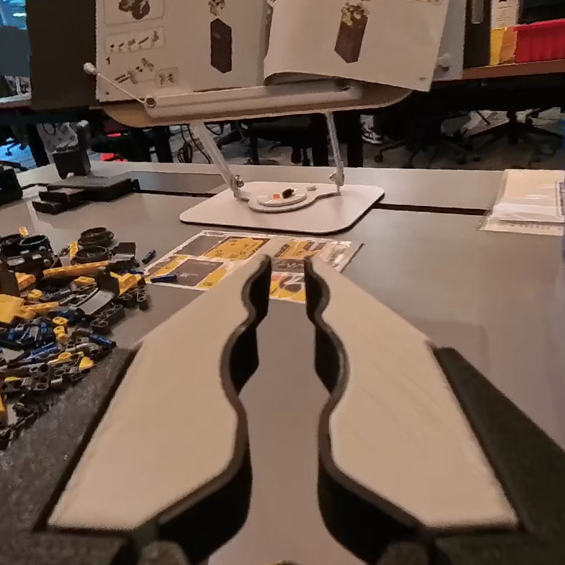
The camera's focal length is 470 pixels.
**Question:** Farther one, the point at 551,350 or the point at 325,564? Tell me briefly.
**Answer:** The more distant is the point at 551,350.

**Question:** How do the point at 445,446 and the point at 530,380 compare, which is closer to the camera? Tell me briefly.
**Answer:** I'd say the point at 445,446.

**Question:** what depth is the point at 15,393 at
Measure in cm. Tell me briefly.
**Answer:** Looks like 29.9 centimetres.

